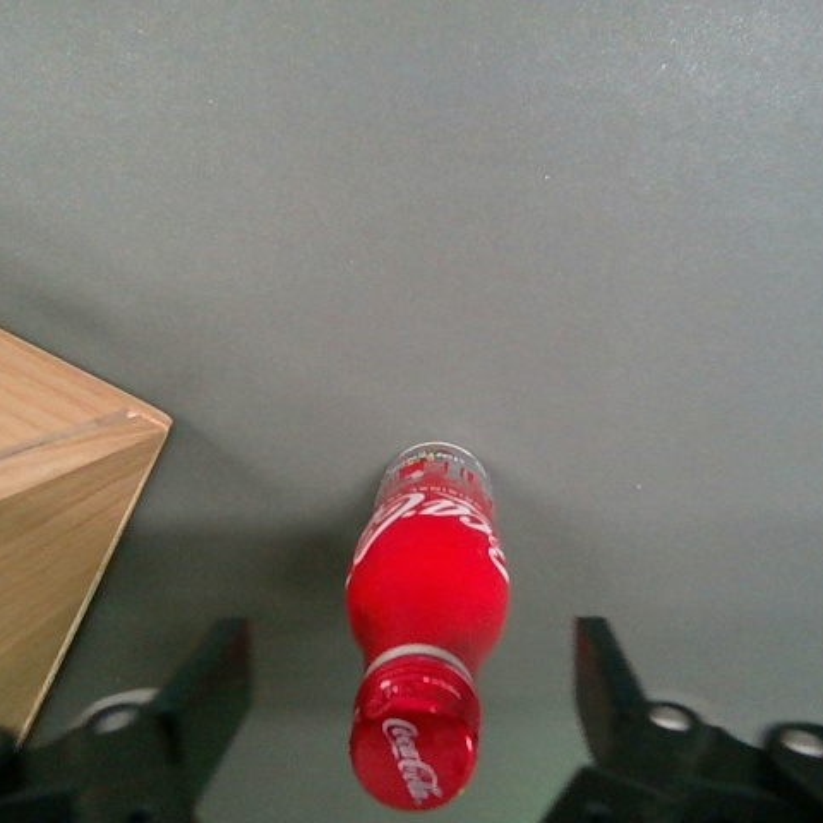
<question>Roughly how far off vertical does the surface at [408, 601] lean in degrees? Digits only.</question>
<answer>19</answer>
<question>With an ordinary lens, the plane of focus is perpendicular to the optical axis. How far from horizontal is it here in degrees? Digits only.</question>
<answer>10</answer>
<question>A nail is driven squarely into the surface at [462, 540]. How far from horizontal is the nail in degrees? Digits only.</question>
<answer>15</answer>
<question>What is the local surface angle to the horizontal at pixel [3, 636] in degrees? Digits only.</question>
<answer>90</answer>
